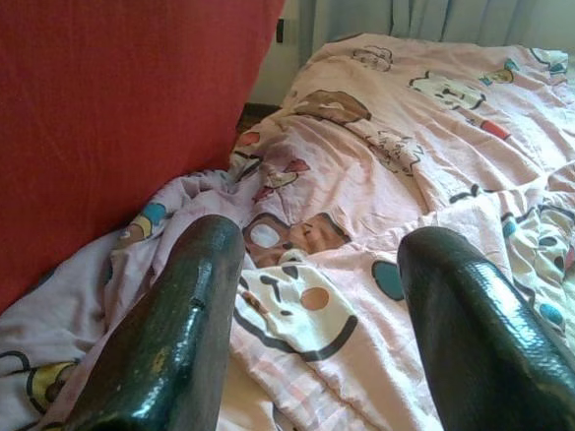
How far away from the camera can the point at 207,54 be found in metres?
0.460

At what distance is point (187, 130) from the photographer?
52.7 centimetres

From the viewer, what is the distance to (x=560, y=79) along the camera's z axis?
1.042 meters

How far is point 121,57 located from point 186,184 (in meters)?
0.299

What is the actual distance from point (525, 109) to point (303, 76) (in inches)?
22.31

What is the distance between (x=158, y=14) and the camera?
341mm

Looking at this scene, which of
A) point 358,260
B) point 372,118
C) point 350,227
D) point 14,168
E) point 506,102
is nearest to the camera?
point 14,168

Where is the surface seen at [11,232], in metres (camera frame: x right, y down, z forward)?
(-0.219, 0.014, 0.314)

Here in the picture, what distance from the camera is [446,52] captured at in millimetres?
1158

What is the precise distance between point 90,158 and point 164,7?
149mm

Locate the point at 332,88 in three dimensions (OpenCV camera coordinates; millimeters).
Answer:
(109, -313, 974)

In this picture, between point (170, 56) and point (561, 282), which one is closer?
point (170, 56)

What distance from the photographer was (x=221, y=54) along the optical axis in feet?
1.617

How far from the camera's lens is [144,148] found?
44.3 cm

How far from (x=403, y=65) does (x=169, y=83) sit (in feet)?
2.806

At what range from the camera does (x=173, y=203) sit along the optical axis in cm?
55.3

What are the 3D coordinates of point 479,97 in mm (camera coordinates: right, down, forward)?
(465, -286, 955)

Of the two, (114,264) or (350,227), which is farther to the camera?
(350,227)

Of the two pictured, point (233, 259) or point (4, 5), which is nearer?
point (233, 259)

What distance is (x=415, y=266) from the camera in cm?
9.3

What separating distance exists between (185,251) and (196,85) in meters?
0.438

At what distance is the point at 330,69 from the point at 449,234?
3.507 feet

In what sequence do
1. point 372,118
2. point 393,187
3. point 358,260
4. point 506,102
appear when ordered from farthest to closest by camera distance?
point 506,102 → point 372,118 → point 393,187 → point 358,260
